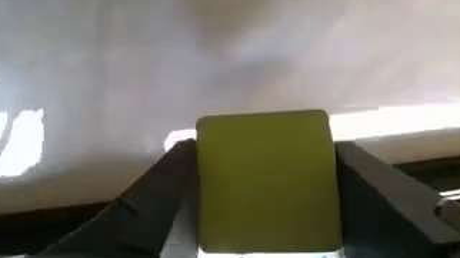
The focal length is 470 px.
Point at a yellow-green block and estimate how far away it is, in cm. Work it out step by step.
Location: (265, 151)
Endpoints: (263, 114), (271, 251)
Size in pixels = √((271 − 263)² + (251 − 114)²) = 137 px
True size ≈ 2.8 cm
Depth = focal length × true size ÷ size in pixels = 470 × 2.8 ÷ 137 = 9.6 cm
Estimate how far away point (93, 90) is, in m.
0.12
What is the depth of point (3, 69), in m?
0.10
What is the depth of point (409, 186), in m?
0.08
